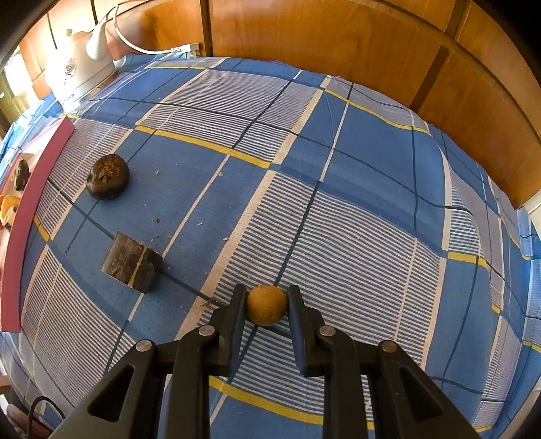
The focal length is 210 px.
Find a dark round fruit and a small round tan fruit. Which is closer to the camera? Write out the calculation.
Dark round fruit: at (107, 176), depth ≈ 12.7 cm
Small round tan fruit: at (266, 305), depth ≈ 10.6 cm
Compare the depths: 10.6 < 12.7
Closer to the camera: small round tan fruit
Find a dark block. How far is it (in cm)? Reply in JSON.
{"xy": [132, 262], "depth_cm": 9.5}
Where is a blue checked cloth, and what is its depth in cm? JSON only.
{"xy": [338, 203], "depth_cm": 14.9}
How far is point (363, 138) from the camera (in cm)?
18.1
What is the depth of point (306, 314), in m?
0.090
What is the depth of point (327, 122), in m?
0.185
